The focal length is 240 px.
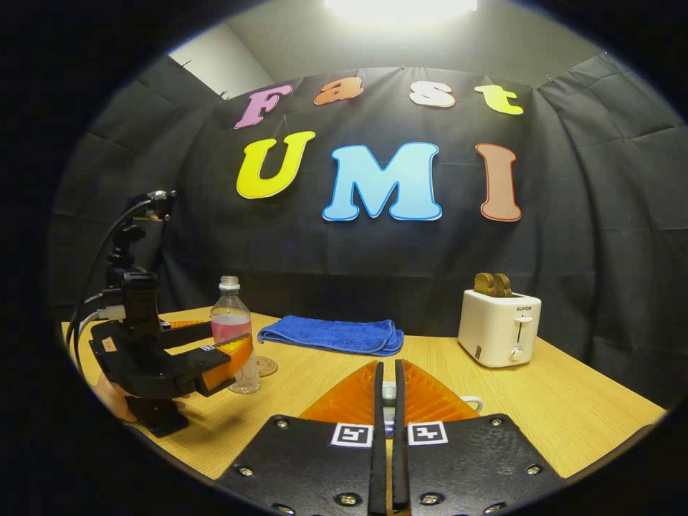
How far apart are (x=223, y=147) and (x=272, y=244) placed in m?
0.60

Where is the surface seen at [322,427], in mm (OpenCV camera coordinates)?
(-12, 70, 63)

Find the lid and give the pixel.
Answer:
(389, 391)

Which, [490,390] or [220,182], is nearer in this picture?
[490,390]

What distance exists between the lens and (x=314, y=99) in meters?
0.79

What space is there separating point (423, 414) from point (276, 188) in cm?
77.0

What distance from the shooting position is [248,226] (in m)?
0.74

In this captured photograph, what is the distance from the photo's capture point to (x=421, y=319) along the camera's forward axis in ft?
1.97

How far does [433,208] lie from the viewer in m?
0.61

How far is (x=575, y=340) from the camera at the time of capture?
0.38m

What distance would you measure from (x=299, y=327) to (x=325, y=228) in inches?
12.90

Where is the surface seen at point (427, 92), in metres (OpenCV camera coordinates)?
(0.300, -0.800, 0.676)

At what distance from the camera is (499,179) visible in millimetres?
572

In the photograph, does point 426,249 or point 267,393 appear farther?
point 426,249

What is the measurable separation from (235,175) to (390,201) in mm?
603

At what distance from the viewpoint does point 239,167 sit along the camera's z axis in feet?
2.53

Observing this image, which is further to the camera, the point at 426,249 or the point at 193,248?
the point at 193,248

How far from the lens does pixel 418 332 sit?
0.60m
